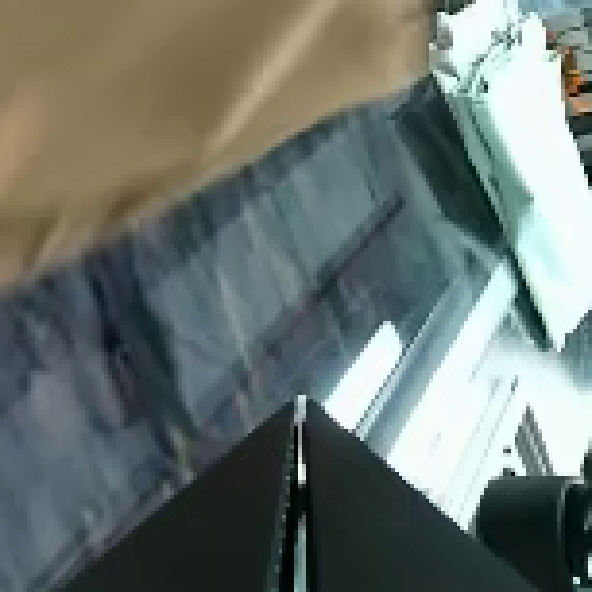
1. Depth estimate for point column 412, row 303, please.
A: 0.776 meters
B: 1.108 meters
A: 0.776 meters
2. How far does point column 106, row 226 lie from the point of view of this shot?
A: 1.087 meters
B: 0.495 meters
B: 0.495 meters
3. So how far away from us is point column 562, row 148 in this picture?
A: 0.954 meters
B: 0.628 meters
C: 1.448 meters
A: 0.954 meters
